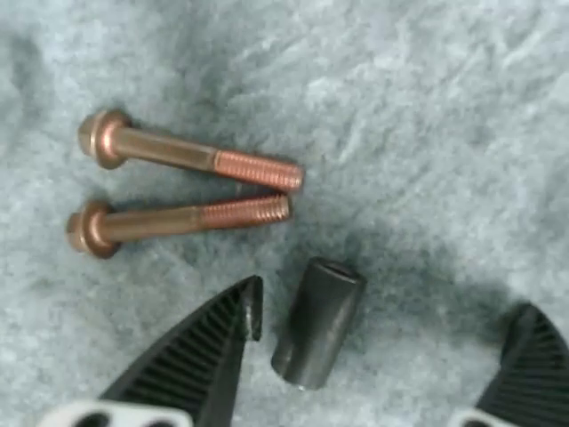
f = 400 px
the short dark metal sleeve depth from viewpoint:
12 cm
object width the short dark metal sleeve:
2 cm
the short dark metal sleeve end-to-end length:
4 cm
